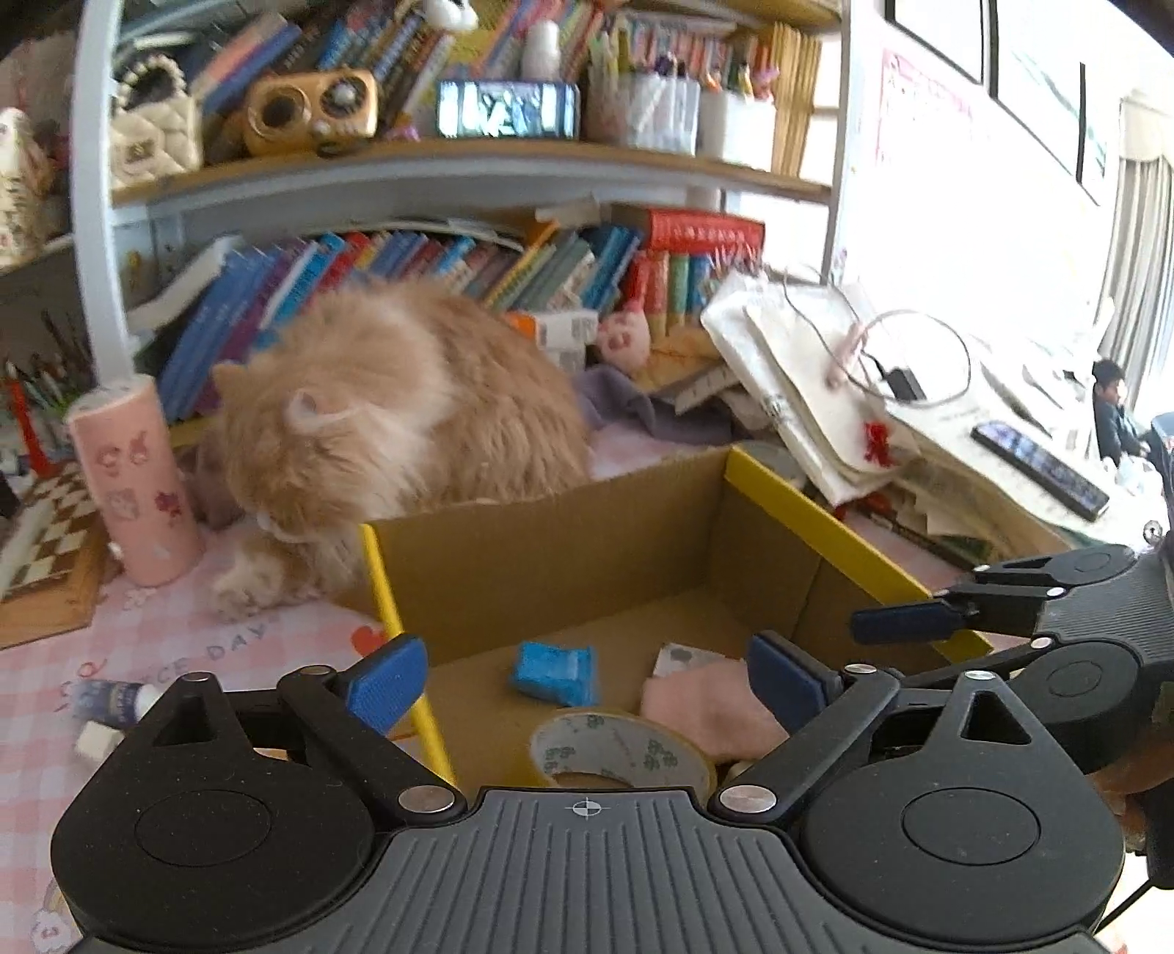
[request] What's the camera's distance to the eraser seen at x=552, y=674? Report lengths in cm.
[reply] 30.3 cm
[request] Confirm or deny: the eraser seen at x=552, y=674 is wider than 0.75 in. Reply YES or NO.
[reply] YES
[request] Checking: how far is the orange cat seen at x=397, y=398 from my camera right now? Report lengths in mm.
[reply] 347 mm
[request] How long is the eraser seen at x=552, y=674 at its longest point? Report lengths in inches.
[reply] 1.9 in
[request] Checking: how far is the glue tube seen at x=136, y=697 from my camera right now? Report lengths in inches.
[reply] 9.1 in
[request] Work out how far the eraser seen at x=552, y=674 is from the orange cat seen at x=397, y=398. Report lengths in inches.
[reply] 8.0 in
